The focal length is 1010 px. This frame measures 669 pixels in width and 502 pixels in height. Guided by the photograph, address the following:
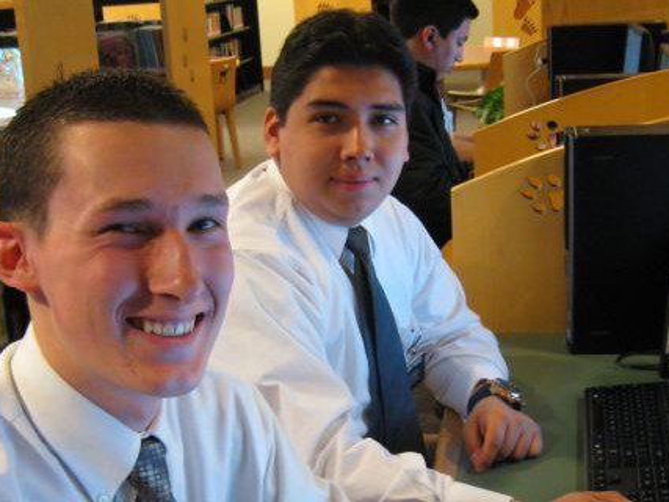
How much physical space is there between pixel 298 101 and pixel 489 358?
61 cm

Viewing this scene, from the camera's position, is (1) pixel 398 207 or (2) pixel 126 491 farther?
(1) pixel 398 207

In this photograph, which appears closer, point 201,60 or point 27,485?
point 27,485

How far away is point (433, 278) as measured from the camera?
215 centimetres

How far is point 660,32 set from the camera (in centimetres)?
390

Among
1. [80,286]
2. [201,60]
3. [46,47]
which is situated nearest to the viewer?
[80,286]

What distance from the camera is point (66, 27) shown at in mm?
3507

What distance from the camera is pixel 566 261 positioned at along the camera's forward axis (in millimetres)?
2043

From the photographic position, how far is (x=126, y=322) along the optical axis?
979 millimetres

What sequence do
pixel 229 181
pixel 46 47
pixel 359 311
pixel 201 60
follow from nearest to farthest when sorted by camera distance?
pixel 359 311 < pixel 46 47 < pixel 201 60 < pixel 229 181

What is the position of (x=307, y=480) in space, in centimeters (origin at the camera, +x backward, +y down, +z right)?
(-134, 30, -4)

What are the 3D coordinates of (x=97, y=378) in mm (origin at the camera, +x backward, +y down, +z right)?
(-1043, 132, -245)

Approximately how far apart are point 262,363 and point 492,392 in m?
0.47

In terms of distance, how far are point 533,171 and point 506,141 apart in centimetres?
123

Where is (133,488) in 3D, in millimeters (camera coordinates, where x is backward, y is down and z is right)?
(-1086, 256, -216)

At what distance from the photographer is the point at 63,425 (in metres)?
1.03

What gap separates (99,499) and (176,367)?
0.53ft

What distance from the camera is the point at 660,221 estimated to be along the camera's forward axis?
1905 millimetres

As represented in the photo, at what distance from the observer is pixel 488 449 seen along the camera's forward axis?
1621 mm

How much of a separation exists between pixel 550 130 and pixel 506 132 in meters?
0.15

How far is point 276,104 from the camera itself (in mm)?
1896

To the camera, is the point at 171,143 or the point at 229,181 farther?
the point at 229,181

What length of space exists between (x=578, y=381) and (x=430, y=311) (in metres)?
0.35
